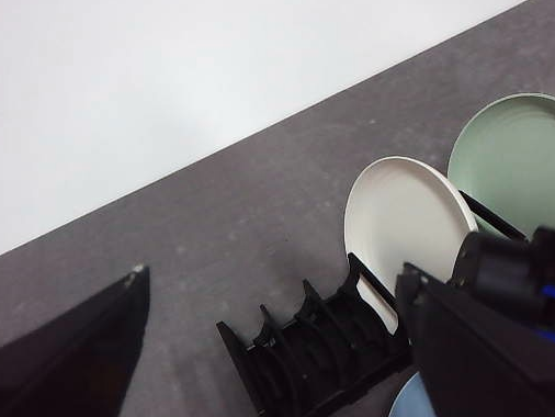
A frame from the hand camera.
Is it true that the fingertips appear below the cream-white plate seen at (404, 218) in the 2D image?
Yes.
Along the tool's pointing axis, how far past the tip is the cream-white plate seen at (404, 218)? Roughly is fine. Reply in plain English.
About 15 in along the axis.
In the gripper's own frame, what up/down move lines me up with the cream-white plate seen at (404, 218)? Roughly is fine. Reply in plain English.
The gripper should go 6 in down.
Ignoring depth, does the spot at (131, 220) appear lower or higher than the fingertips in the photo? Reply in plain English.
The spot at (131, 220) is higher in the photo.
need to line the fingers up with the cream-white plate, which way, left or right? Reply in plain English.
Should be right.
